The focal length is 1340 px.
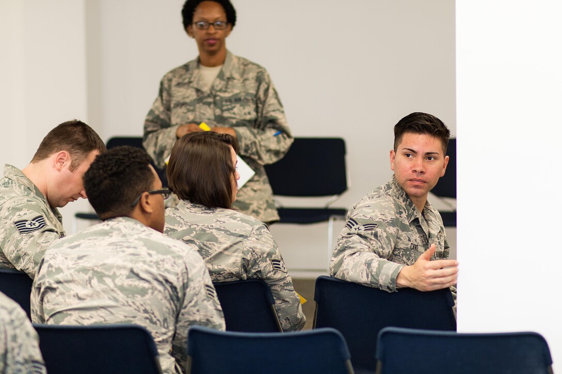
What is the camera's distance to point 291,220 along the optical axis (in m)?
9.09

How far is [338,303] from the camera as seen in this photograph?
4.00 meters

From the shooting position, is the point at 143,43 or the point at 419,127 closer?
the point at 419,127

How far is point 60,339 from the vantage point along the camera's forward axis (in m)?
3.12

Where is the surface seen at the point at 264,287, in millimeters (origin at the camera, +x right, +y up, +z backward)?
(-50, -312, -4156)

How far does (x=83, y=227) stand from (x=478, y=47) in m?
7.50

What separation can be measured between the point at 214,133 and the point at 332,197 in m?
6.22

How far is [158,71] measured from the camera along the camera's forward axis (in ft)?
35.4

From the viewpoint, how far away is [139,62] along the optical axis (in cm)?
1082

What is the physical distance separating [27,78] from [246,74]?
9.23ft

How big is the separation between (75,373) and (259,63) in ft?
24.6

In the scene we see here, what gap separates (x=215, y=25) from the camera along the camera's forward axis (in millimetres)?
7879

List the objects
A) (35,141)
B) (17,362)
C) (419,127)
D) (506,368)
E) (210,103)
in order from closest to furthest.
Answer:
(17,362) → (506,368) → (419,127) → (210,103) → (35,141)

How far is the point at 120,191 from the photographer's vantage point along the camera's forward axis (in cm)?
345

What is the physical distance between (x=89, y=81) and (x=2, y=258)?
6.19 meters

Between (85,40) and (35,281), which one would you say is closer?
(35,281)

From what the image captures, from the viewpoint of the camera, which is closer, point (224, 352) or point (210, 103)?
point (224, 352)

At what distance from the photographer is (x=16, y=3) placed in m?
10.1

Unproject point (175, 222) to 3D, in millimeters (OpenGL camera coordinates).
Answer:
(-349, -116, -4457)

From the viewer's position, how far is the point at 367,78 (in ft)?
34.5

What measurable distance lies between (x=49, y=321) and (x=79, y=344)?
283 millimetres

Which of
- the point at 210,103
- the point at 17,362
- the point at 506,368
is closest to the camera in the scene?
the point at 17,362

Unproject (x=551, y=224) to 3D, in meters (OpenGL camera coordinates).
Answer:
(0.72, -0.10, -3.57)
